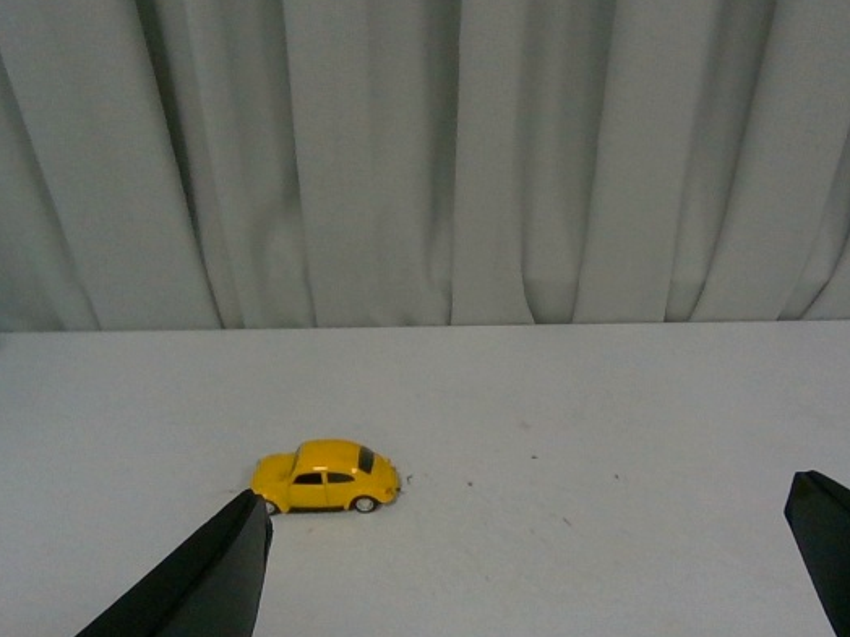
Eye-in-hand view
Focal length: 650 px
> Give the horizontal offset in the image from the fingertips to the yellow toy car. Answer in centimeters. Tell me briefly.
Roughly 8.6 cm left.
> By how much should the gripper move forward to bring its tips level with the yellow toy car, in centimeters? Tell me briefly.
About 24.8 cm along the axis.
